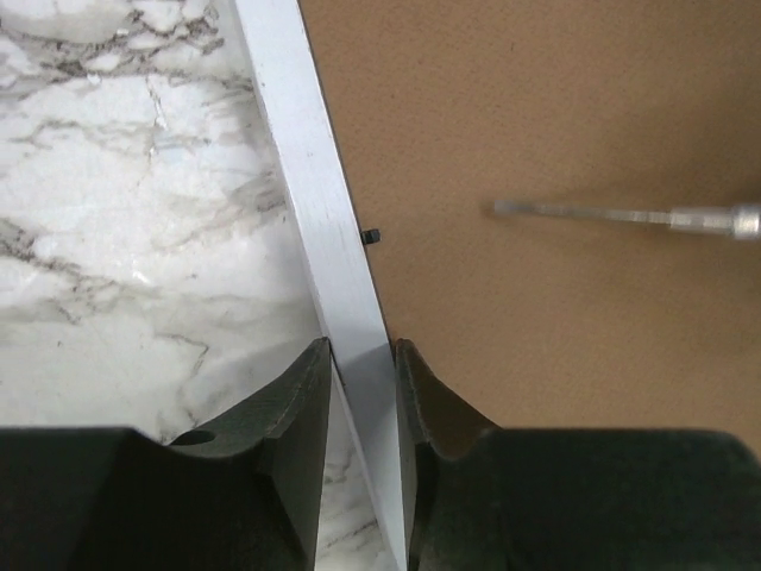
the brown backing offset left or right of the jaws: Right: 95mm
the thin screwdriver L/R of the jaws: Right
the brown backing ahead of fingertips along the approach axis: 81mm
